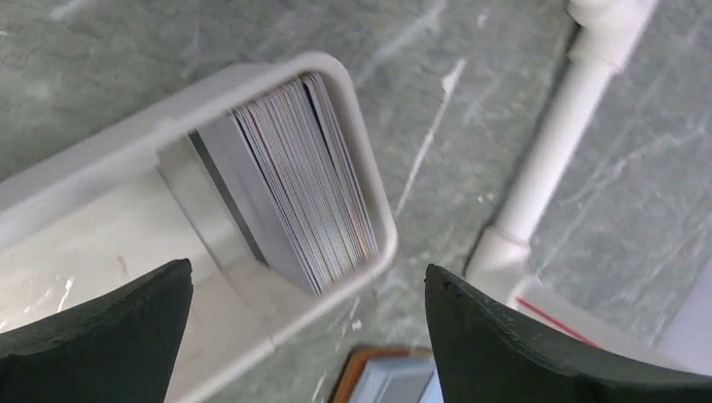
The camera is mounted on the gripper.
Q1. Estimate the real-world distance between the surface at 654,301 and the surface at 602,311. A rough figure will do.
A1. Roughly 133 mm

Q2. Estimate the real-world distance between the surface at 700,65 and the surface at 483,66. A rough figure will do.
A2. Roughly 281 mm

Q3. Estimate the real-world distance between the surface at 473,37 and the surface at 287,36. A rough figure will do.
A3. Roughly 116 mm

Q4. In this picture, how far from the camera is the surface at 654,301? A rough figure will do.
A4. Roughly 585 mm

